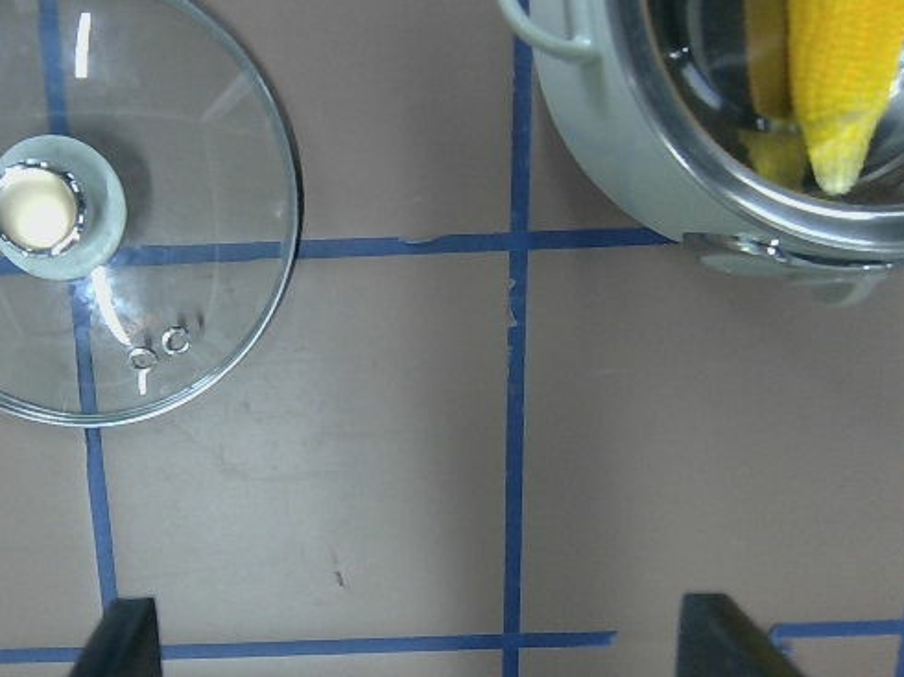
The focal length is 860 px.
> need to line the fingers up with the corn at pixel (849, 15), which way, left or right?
Right.
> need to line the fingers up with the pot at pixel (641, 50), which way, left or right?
Right.
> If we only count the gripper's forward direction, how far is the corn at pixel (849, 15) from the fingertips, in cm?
23.8 cm.
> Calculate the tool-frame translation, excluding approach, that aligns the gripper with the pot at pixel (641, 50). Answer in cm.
Right: 8.9 cm, up: 13.4 cm.
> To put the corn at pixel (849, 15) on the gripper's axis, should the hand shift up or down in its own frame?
Up.
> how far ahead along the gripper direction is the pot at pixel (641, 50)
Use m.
0.189 m.
